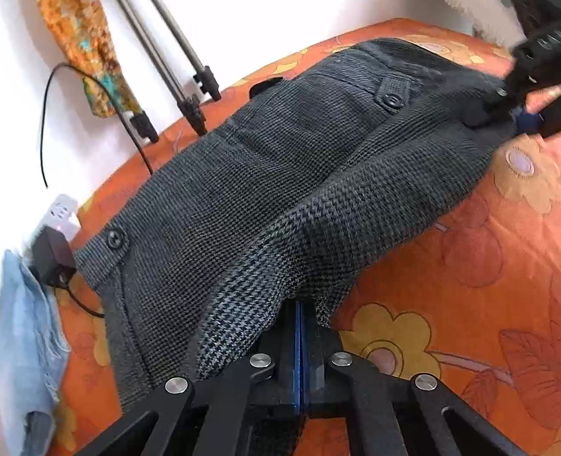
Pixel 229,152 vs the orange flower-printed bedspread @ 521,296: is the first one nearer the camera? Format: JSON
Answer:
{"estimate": false}
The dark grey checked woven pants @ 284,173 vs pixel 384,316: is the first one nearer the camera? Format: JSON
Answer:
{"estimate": false}
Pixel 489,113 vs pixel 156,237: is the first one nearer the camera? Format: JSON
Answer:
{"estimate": true}
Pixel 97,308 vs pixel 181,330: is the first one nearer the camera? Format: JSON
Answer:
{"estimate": false}
